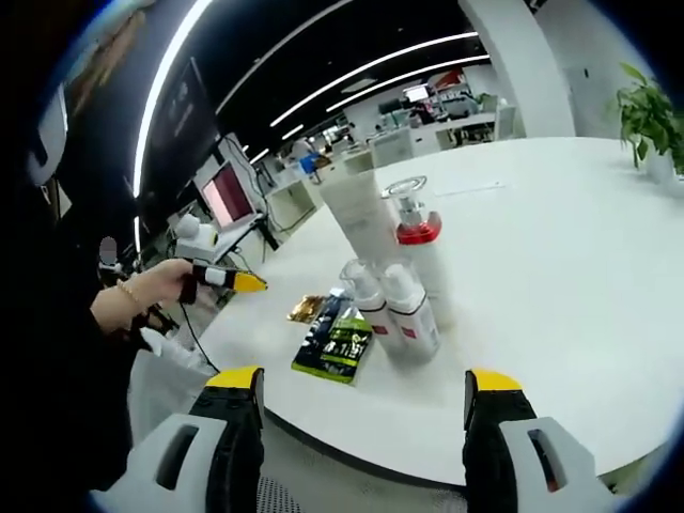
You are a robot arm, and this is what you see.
How far away from the viewer does point column 501, row 366 sit in mm? Return JSON.
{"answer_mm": 172}

the depth at the red collar near column 415, row 230 in mm? Return JSON.
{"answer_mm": 186}

Could you figure out which of point column 531, row 145 and the tall tube near column 358, row 208 is farther away? Return JSON.
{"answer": "point column 531, row 145"}

Camera-to-point column 386, row 234 range in mm? Return JSON.
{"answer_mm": 205}

Which is nearer in depth, point column 436, row 440 or point column 402, row 398? Return JSON.
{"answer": "point column 436, row 440"}

From where this photo was taken, how far away is point column 359, row 418 in mm? Return JSON.
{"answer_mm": 196}

